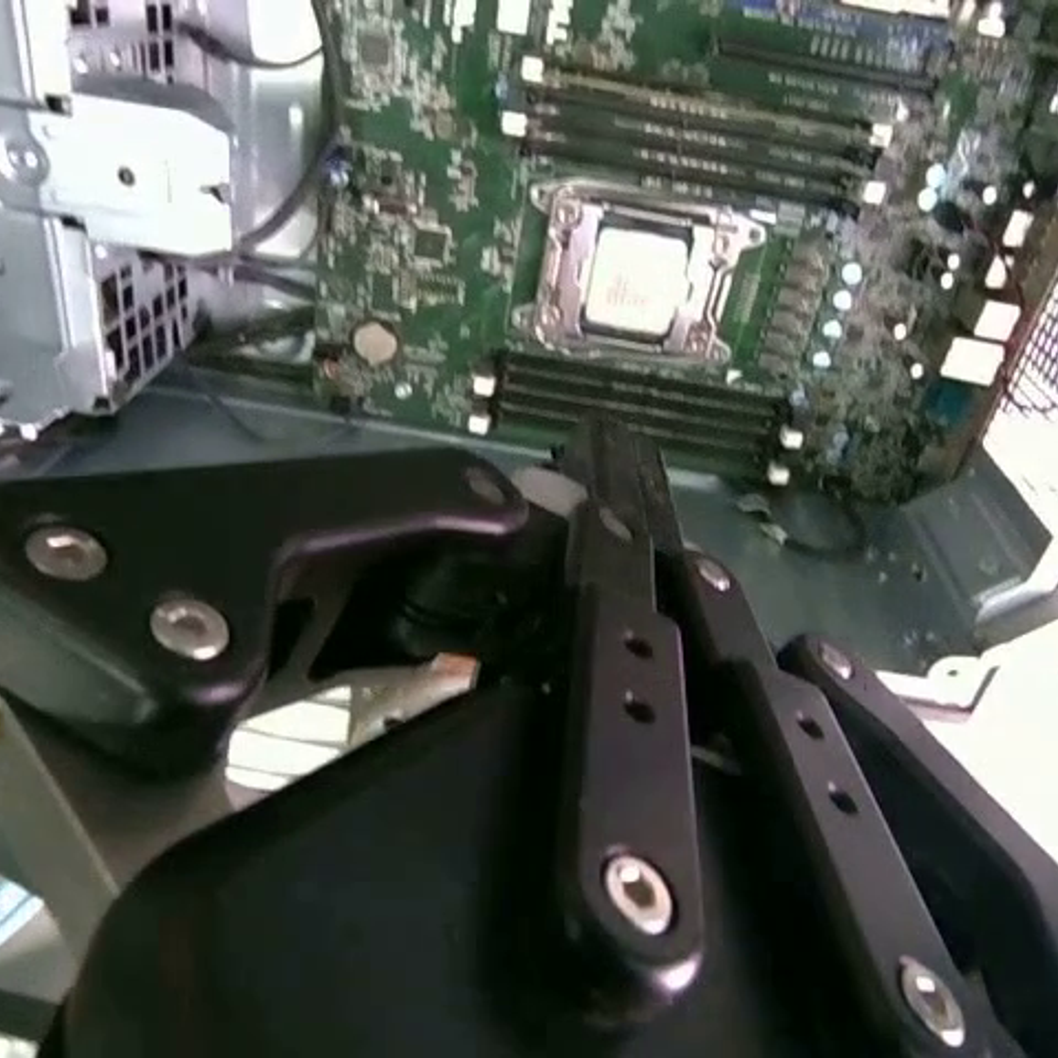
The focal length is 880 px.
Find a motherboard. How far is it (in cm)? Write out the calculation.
Location: (706, 221)
Edges: (326, 177), (1006, 260)
Size in the image = √((1006 − 326)² + (260 − 177)²) = 685 px
Actual size ≈ 29.3 cm
Distance from the camera = focal length × actual size ÷ size in the image = 880 × 29.3 ÷ 685 = 37.6 cm
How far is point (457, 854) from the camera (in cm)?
7.0
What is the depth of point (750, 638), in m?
0.12
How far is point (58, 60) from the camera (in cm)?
28.6
